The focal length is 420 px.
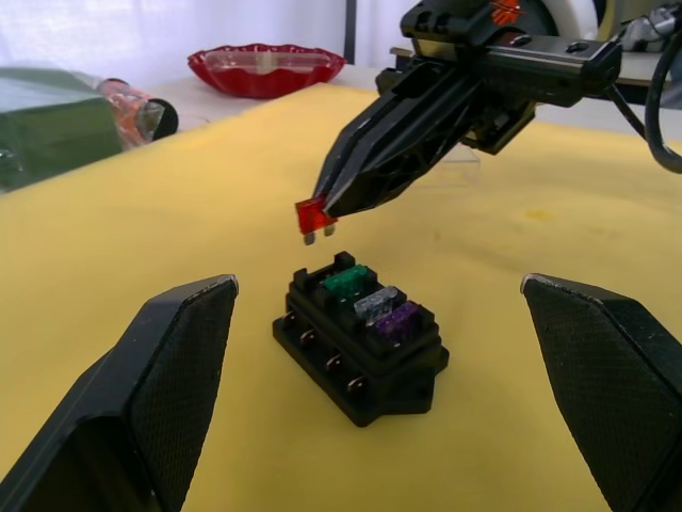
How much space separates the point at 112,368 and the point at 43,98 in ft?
1.327

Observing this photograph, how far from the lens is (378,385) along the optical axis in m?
0.154

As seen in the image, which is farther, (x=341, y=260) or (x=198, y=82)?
(x=198, y=82)

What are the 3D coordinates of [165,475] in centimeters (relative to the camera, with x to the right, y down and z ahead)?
(-2.6, 3.4, 6.4)

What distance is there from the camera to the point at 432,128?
0.511 feet

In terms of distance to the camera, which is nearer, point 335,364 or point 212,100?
point 335,364

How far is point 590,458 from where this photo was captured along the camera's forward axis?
0.075 metres

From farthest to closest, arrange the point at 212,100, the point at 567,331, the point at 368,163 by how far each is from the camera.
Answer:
the point at 212,100 > the point at 368,163 > the point at 567,331

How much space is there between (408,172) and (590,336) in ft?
0.332

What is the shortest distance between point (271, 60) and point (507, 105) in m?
0.566

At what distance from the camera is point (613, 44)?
0.131m

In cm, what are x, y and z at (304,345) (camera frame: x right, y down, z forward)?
(-1.3, 3.9, 17.9)

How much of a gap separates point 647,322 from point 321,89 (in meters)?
0.595

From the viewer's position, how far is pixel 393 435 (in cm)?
15.3

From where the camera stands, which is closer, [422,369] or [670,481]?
[670,481]

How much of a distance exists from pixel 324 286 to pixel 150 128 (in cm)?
35.8

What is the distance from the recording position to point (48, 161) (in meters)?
0.360

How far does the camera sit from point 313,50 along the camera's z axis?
2.379ft

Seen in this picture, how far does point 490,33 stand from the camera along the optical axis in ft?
0.495

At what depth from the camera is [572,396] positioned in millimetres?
81

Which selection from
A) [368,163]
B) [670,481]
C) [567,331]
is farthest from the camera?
[368,163]

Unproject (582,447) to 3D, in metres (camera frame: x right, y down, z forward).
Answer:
(0.046, 0.036, 0.077)

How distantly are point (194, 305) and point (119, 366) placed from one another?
1.9 centimetres
